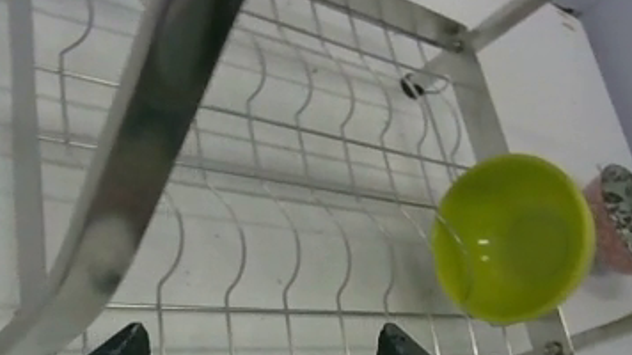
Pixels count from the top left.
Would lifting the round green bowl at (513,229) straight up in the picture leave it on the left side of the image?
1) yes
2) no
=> 2)
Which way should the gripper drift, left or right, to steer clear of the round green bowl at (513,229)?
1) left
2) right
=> 1)
